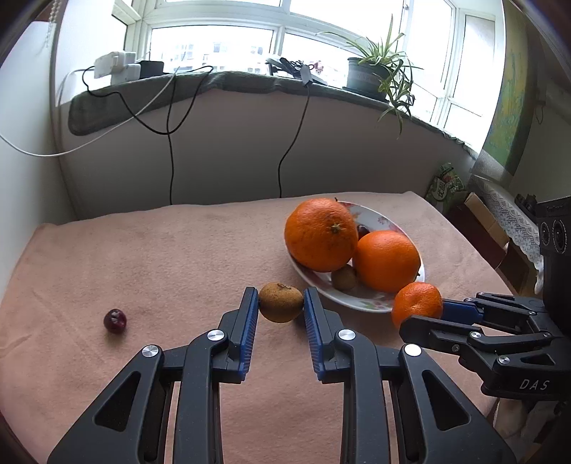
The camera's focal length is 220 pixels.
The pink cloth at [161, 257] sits 22 cm from the camera.
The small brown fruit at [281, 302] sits 12 cm from the camera.
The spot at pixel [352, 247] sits 20 cm from the camera.
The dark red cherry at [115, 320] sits 14 cm from the camera.
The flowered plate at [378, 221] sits 29 cm from the camera.
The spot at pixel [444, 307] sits 12 cm from the camera.
